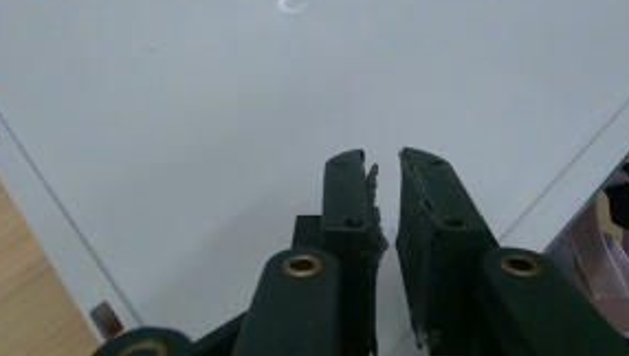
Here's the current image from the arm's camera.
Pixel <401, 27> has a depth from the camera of 17.9 cm.
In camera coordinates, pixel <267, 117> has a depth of 15.7 cm.
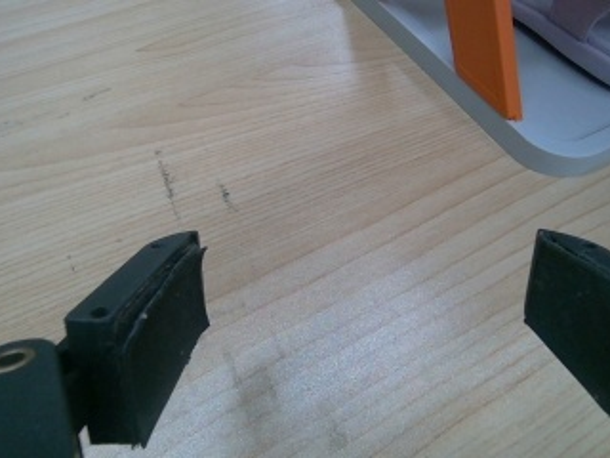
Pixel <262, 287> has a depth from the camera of 15.1 cm.
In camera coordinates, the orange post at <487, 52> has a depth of 16.7 cm.
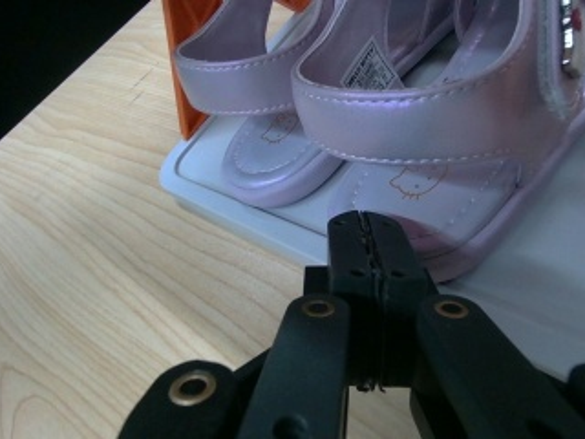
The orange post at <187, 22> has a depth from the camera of 19.9 cm.
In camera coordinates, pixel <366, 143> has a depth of 9.5 cm.
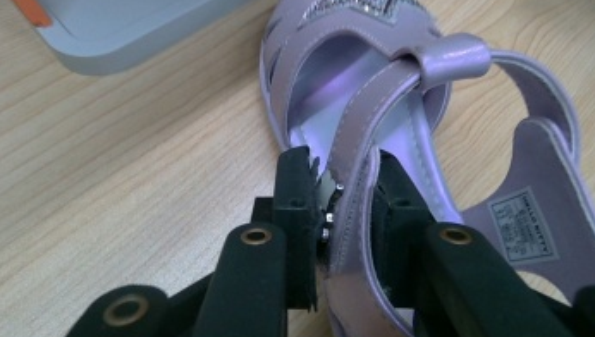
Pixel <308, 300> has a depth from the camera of 7.8 cm.
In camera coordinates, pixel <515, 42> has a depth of 18.9 cm.
